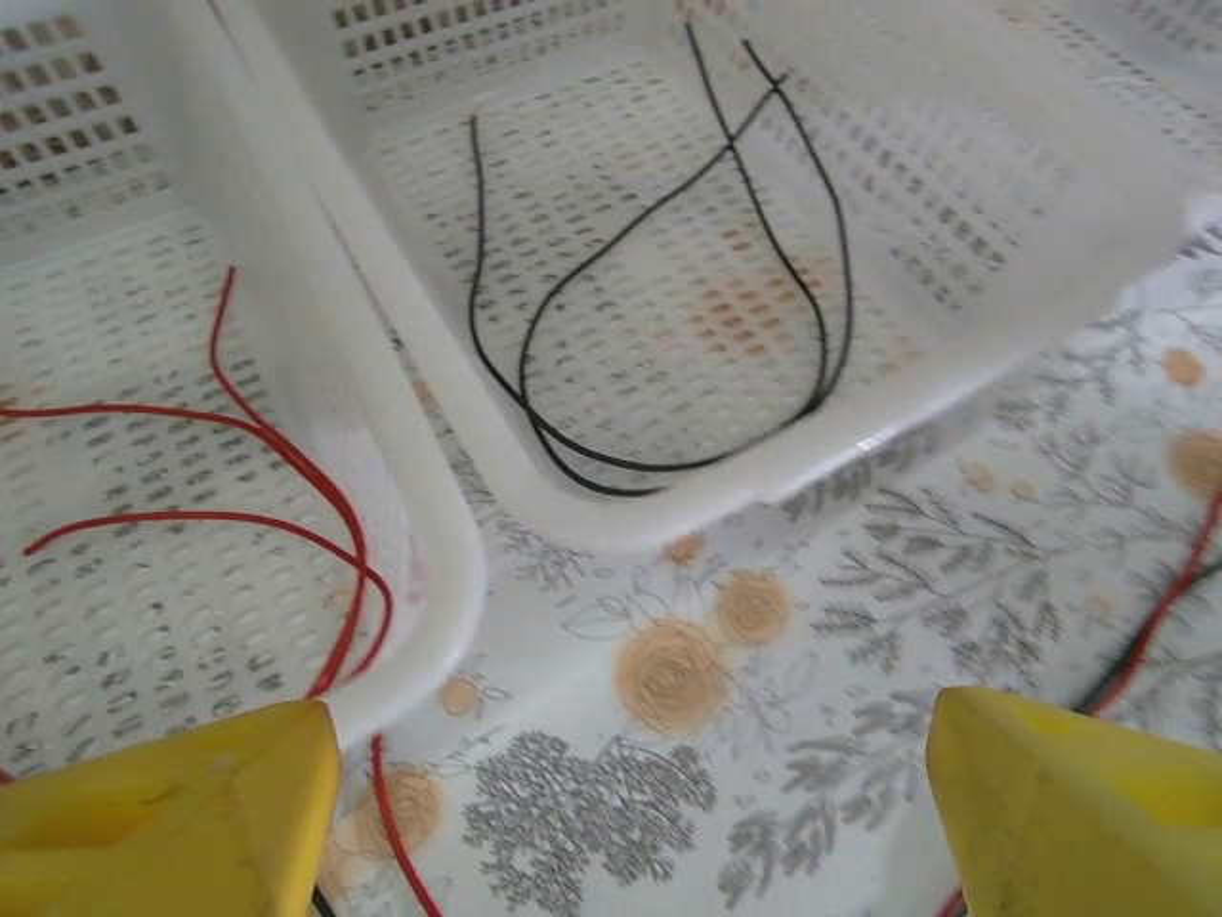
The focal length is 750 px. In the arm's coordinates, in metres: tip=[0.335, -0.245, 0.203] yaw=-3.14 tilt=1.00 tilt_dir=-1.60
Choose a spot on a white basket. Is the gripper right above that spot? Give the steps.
White basket: at (1007, 209)
Going straight down, the gripper lands at: (610, 846)
Offset right in the picture ≈ 0.163 m
Offset up in the picture ≈ 0.227 m
Picture right, in the arm's axes = (cos(yaw), sin(yaw)) = (cos(-3.14), sin(-3.14)) = (-1.000, -0.002)
Picture up, in the arm's axes = (-sin(yaw), cos(yaw)) = (0.002, -1.000)
Move = offset right × picture right + offset up × picture up = 0.163 × (-1.000, -0.002) + 0.227 × (0.002, -1.000) = (-0.163, -0.227) m
Goal = tip + move = (0.335, -0.245) + (-0.163, -0.227) = (0.172, -0.472) m
Distance to move = √((-0.163)² + (-0.227)²) = 0.279 m
Lined up (within 0.02 m)? 0.279 ≥ 0.02, so no
